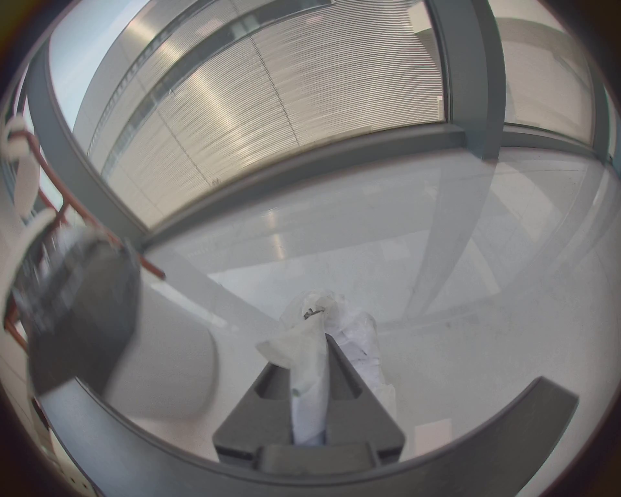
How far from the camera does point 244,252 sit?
358mm

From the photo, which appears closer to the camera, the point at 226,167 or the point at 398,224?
the point at 398,224

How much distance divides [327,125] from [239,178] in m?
0.329

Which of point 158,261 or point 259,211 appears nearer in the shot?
point 259,211

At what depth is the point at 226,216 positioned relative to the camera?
1.682ft

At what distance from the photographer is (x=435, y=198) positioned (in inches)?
9.92

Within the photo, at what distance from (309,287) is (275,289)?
59 mm

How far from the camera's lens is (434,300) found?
0.167 m

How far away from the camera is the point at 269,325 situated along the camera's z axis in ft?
0.758

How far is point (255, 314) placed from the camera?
0.822ft

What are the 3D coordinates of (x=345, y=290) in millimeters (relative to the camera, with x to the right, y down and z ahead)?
(49, 56, 222)

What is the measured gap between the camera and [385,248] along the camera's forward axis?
0.774 ft

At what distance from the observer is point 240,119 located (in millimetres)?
385

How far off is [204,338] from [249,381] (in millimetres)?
110

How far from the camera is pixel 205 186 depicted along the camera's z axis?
1.786 ft

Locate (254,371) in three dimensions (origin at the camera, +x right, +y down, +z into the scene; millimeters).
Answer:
(-76, 168, 194)

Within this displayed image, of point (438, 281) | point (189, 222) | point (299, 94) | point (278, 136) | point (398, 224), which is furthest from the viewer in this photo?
point (189, 222)

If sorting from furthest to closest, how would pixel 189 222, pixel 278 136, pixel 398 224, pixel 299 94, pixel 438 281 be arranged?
1. pixel 189 222
2. pixel 278 136
3. pixel 299 94
4. pixel 398 224
5. pixel 438 281

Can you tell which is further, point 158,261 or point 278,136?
point 158,261

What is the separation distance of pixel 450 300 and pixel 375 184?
0.269 meters

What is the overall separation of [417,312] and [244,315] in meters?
0.253

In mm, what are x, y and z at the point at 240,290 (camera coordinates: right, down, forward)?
(-128, 75, 294)

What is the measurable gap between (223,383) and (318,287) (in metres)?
0.208
